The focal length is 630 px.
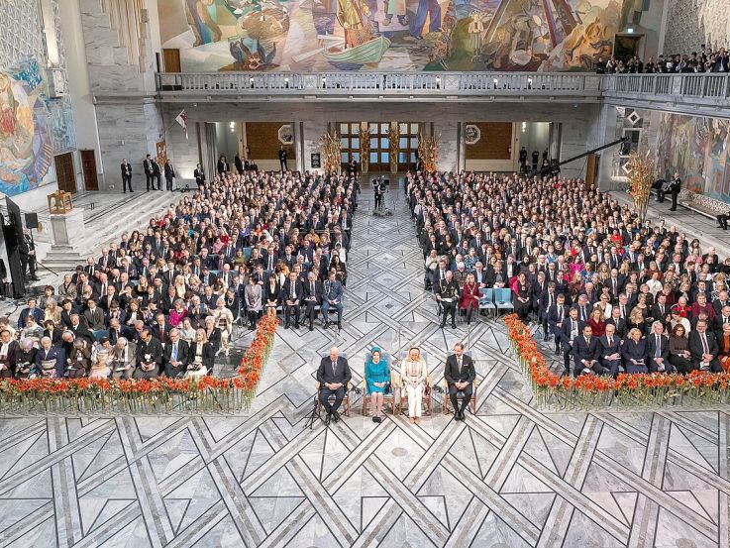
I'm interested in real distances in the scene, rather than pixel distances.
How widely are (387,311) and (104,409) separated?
5911 mm

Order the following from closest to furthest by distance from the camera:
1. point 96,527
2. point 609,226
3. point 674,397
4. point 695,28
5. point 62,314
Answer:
1. point 96,527
2. point 674,397
3. point 62,314
4. point 609,226
5. point 695,28

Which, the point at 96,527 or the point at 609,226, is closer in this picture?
the point at 96,527

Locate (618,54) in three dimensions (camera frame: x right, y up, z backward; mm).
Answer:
(11531, 9956, -27996)

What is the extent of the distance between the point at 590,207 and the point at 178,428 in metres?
14.4

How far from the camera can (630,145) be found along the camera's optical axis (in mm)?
26209

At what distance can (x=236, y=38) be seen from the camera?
2816 centimetres

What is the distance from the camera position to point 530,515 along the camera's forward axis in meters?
6.89

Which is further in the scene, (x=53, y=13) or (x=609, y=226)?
(x=53, y=13)

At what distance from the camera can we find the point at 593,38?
91.6ft

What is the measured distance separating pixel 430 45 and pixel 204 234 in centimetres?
1742

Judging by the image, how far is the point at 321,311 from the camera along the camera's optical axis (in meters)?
12.8

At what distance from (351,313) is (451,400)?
179 inches

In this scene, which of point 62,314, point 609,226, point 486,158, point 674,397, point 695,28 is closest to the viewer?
point 674,397

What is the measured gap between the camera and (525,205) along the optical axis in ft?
63.1

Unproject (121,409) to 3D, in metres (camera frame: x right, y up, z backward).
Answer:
(-3.47, -1.94, -9.27)

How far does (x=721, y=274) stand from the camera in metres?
11.8

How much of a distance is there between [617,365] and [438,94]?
19.1 m

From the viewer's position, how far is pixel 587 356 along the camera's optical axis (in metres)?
9.68

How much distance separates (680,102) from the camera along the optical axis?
61.3 ft

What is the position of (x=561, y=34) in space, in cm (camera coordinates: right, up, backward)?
(884, 1080, -2789)

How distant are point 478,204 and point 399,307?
21.4 ft
